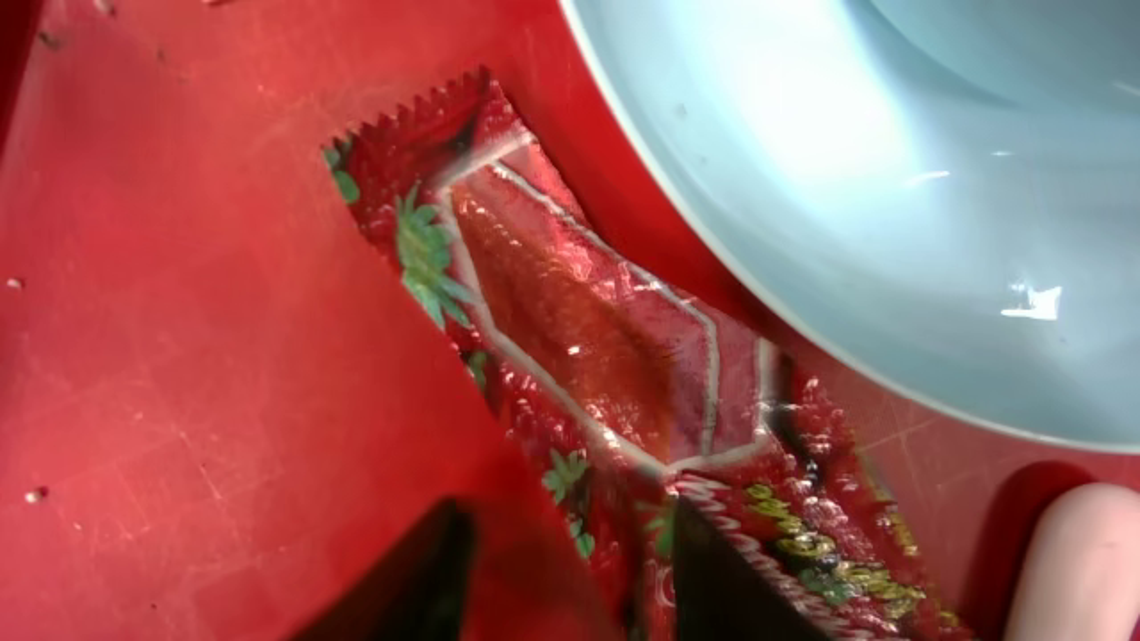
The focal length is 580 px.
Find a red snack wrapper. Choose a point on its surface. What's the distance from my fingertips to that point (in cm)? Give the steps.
Where the fingertips would meet: pixel (564, 526), depth: about 9.5 cm
Red snack wrapper: pixel (627, 380), depth: about 9.2 cm
Forward = object depth - fingertip depth = 9.2 - 9.5 = -0.3 cm
Right of the fingertips: about 1.0 cm
Down from the fingertips: about -2.5 cm
Total distance = sqrt(forward^2 + right^2 + down^2) = sqrt((-0.3)^2 + 1.0^2 + (-2.5)^2) = 2.7 cm
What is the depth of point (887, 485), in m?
0.104
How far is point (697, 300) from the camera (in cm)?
9.3
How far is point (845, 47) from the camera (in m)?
0.090
